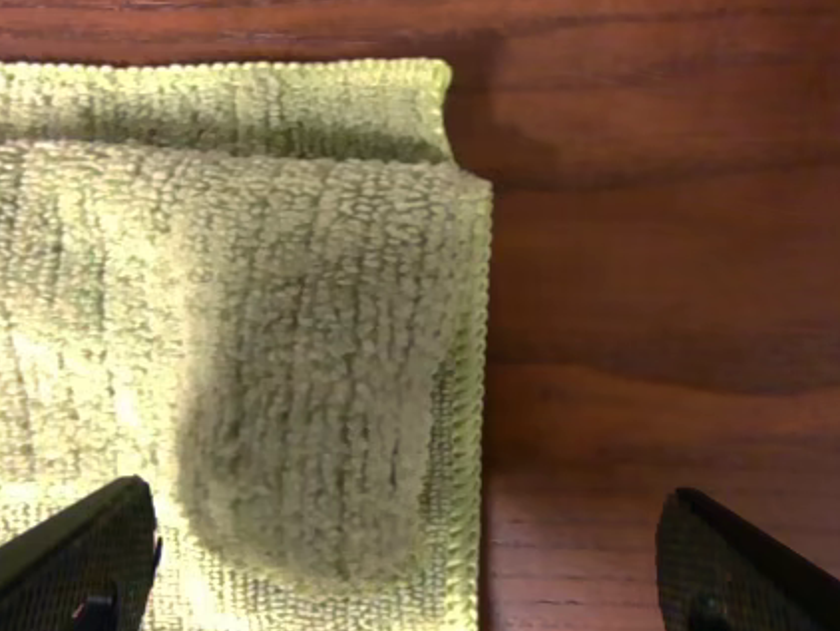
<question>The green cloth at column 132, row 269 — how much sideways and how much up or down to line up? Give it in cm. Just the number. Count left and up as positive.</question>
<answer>4.2, 3.3</answer>
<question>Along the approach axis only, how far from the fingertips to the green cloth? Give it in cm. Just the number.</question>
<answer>2.2</answer>
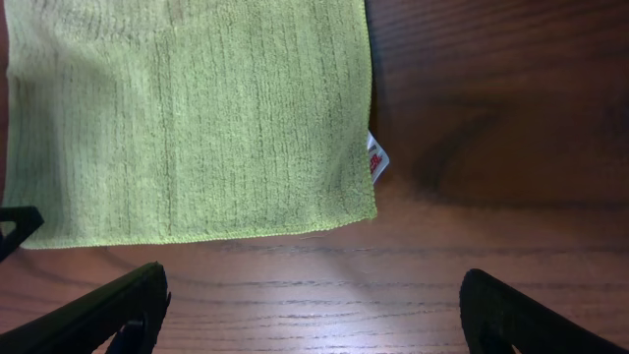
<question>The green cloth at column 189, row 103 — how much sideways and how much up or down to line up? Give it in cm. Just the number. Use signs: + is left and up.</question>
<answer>8.5, 2.5</answer>
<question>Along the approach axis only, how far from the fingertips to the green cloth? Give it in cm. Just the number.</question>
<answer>14.7</answer>
